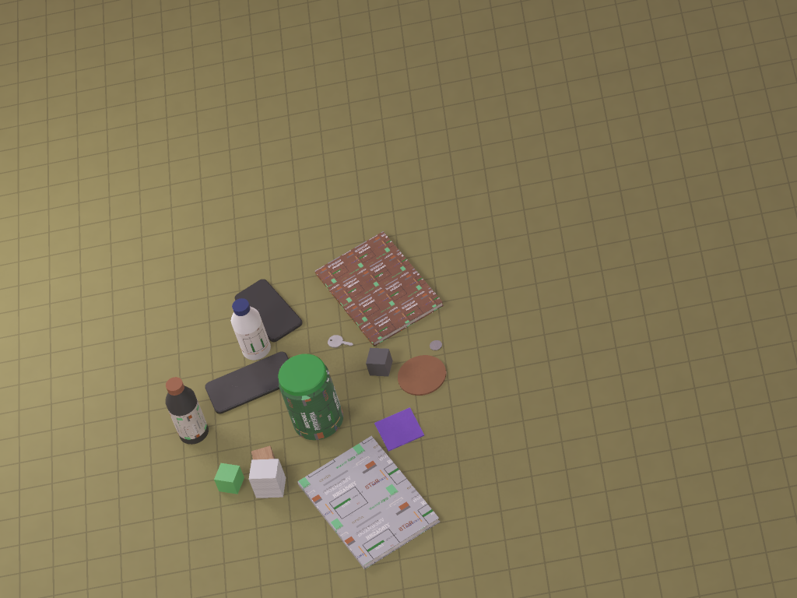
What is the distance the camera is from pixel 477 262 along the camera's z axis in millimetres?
5058

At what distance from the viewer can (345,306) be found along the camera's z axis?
5.04m

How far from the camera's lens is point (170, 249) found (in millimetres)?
5223

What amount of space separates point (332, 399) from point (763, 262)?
0.80m

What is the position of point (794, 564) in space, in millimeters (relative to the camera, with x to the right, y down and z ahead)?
(639, 429, 4523)

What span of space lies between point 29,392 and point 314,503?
62.6cm

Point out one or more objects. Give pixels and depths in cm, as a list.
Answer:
- coaster [422, 375]: 491.2 cm

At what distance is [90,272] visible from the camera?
522.5 centimetres

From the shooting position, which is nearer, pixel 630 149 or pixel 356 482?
pixel 356 482

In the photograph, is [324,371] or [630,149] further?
[630,149]

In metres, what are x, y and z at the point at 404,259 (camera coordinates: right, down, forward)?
(0.011, -0.071, 5.082)

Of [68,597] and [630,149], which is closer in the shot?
[68,597]

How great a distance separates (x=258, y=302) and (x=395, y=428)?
40.8cm

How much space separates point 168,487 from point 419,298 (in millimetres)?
568

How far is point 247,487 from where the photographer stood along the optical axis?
15.860 feet

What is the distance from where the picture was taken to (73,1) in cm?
570.9

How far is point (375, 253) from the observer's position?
200.98 inches

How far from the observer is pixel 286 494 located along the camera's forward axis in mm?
4810
